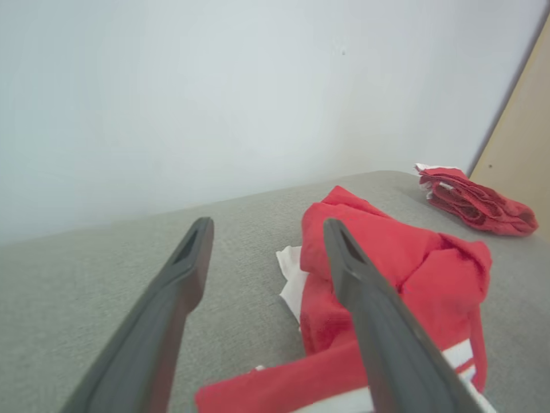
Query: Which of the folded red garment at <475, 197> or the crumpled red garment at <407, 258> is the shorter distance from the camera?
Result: The crumpled red garment.
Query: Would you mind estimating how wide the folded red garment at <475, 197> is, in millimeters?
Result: 56 millimetres.
